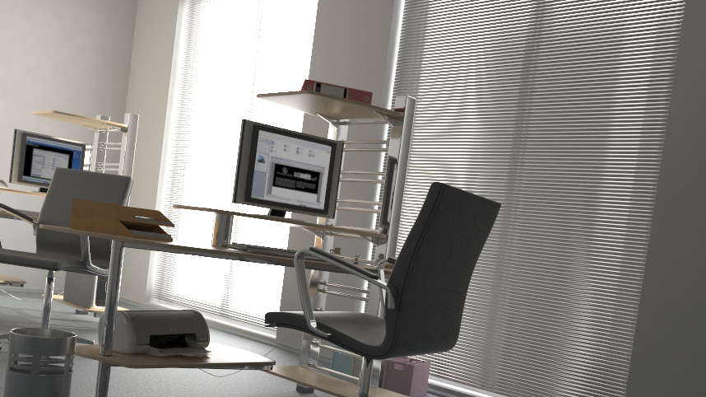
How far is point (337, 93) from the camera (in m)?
3.498
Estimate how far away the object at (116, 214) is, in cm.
287.6
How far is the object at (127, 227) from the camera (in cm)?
287.9
